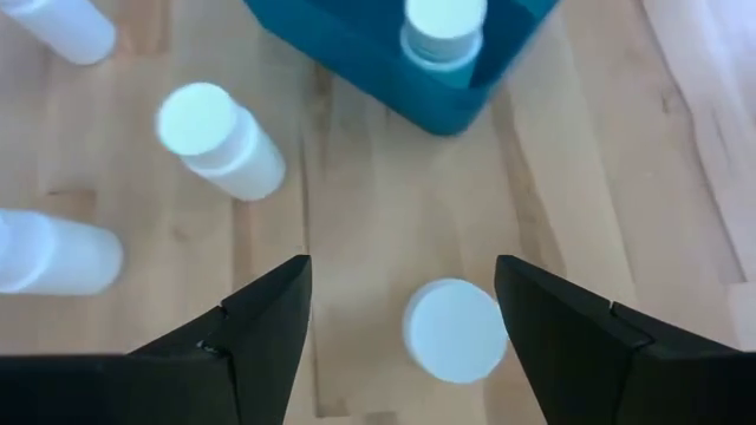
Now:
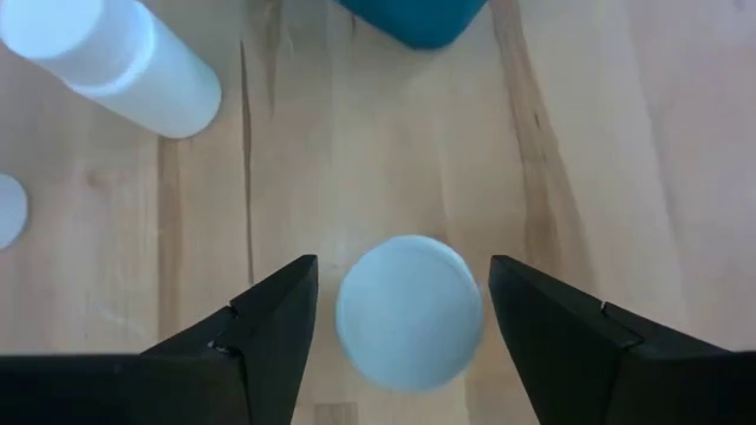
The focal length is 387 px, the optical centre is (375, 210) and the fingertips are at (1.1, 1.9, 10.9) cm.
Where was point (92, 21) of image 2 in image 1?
[228, 130]
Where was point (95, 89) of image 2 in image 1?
[212, 170]
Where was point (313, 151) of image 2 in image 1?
[359, 211]
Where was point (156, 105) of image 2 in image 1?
[246, 179]
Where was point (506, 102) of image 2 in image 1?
[504, 175]
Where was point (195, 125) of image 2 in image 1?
[265, 191]
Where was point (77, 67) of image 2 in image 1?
[207, 157]
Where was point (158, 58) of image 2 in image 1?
[256, 147]
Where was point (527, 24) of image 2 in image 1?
[519, 119]
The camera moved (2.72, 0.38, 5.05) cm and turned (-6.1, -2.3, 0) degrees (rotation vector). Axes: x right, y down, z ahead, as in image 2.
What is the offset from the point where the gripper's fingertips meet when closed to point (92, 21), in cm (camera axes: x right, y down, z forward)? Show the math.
Same point in image 1: (228, 130)
Lens distortion: small
Corrected for the turn = (228, 130) rotated by (6.1, 2.3, 0) degrees = (242, 87)
Disparity in x = 242 - 92 = 150 px
Pixels from centre = 242 - 375 = -133 px
Depth = (focal length · move right - pixels from centre · move ahead) / disparity = (387 · 2.72 - (-133) · 5.05) / 150 = (1052.64 - (-671.65)) / 150 = 1724.29 / 150 = 11.5 cm
Right of the camera = (x - centre x) · depth / focal length = (92 - 375) · 11.5 / 387 = -8.4 cm
Down from the camera = (y - centre y) · depth / focal length = (21 - 210) · 11.5 / 387 = -5.6 cm
Offset = (right, down, depth) - fingertips = (-8.4, -5.6, 11.5) - (1.1, 1.9, 10.9) = (-9.5, -7.5, 0.6) cm
Between the fingers? no
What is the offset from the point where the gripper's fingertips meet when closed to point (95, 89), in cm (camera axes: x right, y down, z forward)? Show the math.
Same point in image 1: (212, 170)
Lens distortion: small
Corrected for the turn = (212, 170) rotated by (6.1, 2.3, 0) degrees = (227, 129)
Disparity in x = 227 - 95 = 132 px
Pixels from centre = 227 - 375 = -148 px
Depth = (focal length · move right - pixels from centre · move ahead) / disparity = (387 · 2.72 - (-148) · 5.05) / 132 = (1052.64 - (-747.4)) / 132 = 1800.04 / 132 = 13.6 cm
Right of the camera ≈ -10.0 cm
Down from the camera ≈ -4.3 cm
Offset = (right, down, depth) - fingertips = (-10.0, -4.3, 13.6) - (1.1, 1.9, 10.9) = (-11.1, -6.2, 2.7) cm
Between the fingers? no
